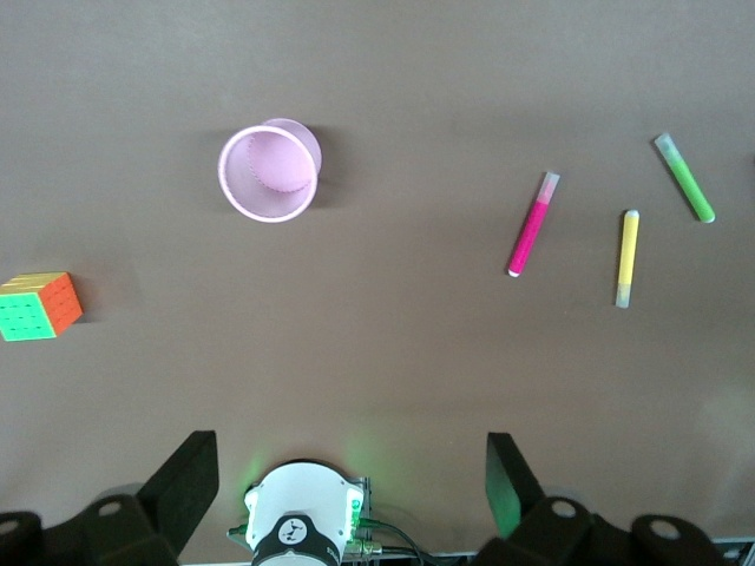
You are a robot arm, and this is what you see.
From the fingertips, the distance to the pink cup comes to 0.41m.
